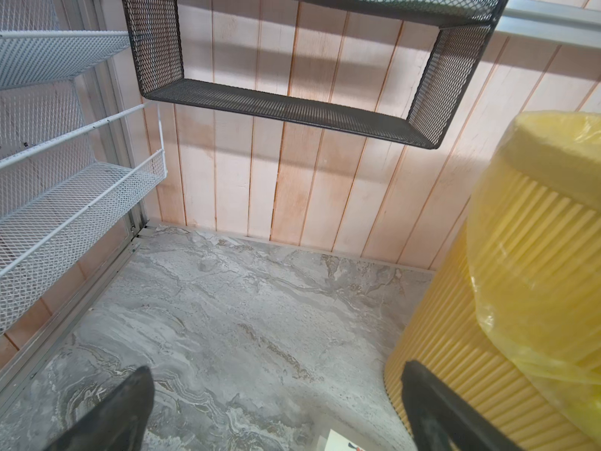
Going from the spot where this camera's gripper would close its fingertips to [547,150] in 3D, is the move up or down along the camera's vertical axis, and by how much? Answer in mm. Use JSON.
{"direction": "up", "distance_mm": 92}

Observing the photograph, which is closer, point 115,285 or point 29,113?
point 29,113

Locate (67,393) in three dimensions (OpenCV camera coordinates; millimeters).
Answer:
(-263, 177, 256)

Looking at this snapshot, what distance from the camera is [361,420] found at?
0.985 ft

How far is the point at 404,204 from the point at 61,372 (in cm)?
56.4

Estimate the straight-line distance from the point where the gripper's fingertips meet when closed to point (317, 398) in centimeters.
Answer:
26.3

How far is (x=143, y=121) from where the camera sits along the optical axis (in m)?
0.422

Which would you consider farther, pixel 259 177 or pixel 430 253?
pixel 430 253

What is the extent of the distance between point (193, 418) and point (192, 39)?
46.6 cm

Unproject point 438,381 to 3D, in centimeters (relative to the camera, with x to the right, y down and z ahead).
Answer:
(4.3, 4.6, 8.2)

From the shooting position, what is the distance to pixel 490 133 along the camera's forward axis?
432 millimetres

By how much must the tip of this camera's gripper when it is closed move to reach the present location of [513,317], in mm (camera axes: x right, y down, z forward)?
(146, 2, 82)

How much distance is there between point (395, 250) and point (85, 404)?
54.2cm

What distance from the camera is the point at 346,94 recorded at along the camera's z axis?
15.87 inches

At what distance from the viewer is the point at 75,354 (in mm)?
287

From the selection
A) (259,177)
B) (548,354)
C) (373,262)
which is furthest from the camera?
(373,262)

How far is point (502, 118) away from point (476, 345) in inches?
14.34

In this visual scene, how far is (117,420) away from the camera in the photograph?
2.60 inches

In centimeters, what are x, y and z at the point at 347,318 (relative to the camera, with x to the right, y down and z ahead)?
(7.2, 13.9, 40.7)

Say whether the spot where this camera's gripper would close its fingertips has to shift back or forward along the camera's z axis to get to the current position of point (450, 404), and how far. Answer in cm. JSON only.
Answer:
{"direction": "back", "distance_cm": 1.9}

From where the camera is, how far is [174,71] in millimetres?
328

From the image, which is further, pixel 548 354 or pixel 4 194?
pixel 4 194

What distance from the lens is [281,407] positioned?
0.960 ft

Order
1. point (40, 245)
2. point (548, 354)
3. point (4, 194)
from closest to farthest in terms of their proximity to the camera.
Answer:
point (548, 354), point (40, 245), point (4, 194)

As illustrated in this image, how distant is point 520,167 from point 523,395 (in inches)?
5.64

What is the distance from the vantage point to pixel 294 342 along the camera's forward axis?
0.358 m

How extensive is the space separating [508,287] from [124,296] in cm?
44.7
